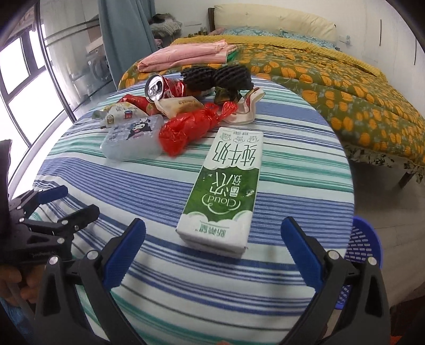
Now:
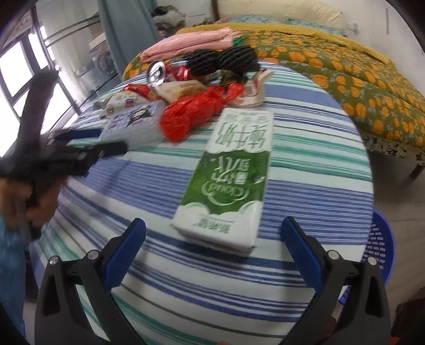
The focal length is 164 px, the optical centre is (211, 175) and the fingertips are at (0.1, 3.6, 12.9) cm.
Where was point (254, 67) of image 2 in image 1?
[247, 85]
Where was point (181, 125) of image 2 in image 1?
[179, 141]
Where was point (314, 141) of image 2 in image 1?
[300, 157]
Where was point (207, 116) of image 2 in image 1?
[203, 132]
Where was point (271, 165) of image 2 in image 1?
[260, 179]
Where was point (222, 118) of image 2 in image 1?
[218, 137]
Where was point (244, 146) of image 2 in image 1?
[237, 163]
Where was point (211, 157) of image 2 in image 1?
[209, 172]
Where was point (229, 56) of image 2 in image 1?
[224, 74]
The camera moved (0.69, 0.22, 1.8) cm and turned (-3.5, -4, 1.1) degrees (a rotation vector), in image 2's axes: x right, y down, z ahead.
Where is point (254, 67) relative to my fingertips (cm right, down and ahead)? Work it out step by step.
Match in image 1: (247, 85)
Lens distortion: too large to triangulate
Depth: about 19.6 cm
Right of the camera: about 6.3 cm
Down from the camera: about -16.0 cm
Offset = (right, down, depth) - fingertips = (6.3, -16.0, 19.6) - (0.1, 3.6, 12.9) = (6.2, -19.6, 6.7) cm
Between the fingers? no
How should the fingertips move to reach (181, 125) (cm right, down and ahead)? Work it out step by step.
Match in image 1: (179, 141)
Lens distortion: small
Corrected for the turn = (179, 141) rotated by (3.5, 4, -1.1) degrees = (190, 131)
Disparity in x = 190 - 181 = 9 px, too small to triangulate
Depth: about 17.6 cm
Right of the camera: about -3.4 cm
Down from the camera: about -5.6 cm
Offset = (right, down, depth) - fingertips = (-3.4, -5.6, 17.6) - (0.1, 3.6, 12.9) = (-3.5, -9.2, 4.7) cm
Between the fingers? no
